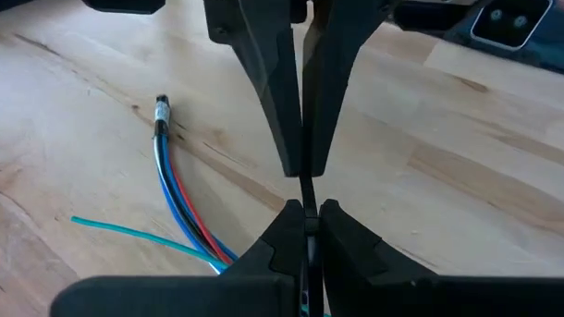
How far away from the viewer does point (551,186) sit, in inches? 6.7 inches or so.
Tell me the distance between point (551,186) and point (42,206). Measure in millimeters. Roughly 286 millimeters.
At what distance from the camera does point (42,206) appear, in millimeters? Approximately 160 millimeters.
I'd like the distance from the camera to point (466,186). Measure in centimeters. 17.0 centimeters.
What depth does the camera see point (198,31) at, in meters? Depth: 0.284 meters.
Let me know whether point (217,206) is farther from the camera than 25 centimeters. No
